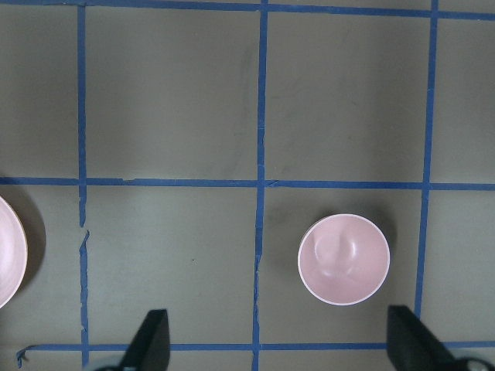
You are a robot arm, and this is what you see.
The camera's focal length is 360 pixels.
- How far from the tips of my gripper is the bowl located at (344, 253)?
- 37.1 cm, roughly.
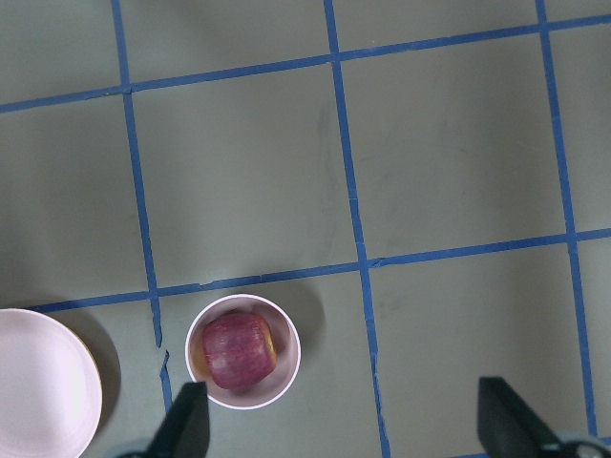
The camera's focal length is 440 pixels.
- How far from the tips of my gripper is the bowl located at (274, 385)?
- 35.4 cm, roughly.
